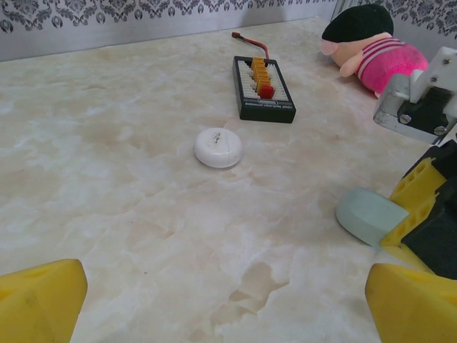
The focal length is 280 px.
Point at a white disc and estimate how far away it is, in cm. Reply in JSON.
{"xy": [218, 148], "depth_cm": 27.1}
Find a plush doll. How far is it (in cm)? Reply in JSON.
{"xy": [375, 43], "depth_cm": 42.1}
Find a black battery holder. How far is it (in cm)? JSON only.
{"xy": [263, 88], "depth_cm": 35.4}
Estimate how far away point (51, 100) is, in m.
0.33
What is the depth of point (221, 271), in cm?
20.5
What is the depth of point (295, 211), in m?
0.25
